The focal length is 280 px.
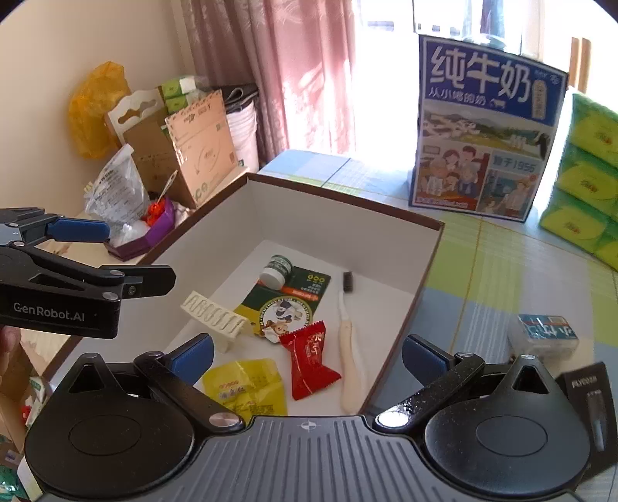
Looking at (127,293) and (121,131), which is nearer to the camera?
(127,293)

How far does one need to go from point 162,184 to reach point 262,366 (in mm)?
992

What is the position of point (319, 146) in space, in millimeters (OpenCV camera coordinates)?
(61, -658, 1505)

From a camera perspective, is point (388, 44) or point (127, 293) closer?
point (127, 293)

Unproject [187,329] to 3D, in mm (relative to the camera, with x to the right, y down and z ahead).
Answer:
(-150, 80, 332)

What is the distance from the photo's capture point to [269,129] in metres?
1.452

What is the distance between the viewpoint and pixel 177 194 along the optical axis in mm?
1041

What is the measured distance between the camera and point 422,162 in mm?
383

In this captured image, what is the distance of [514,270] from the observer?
0.336 metres

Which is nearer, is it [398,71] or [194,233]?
[194,233]

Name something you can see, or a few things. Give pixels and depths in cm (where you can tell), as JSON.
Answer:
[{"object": "green card", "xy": [290, 301], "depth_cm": 34.7}, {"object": "small blue-labelled pack", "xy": [545, 334], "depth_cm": 22.4}, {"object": "open brown-rimmed box", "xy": [429, 253]}, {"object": "red candy", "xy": [311, 359], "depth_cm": 26.6}, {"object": "small white jar", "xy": [275, 272], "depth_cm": 34.2}, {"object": "yellow packet", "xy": [247, 386], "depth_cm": 26.0}]

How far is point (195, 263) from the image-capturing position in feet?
1.060

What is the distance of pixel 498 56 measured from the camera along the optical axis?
22.9 cm

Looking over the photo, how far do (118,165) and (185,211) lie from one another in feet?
1.042

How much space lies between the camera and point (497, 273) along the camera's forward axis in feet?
1.108

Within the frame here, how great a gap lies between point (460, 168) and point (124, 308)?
470 mm

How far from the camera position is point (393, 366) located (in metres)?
0.280

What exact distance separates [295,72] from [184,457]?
154.8 cm
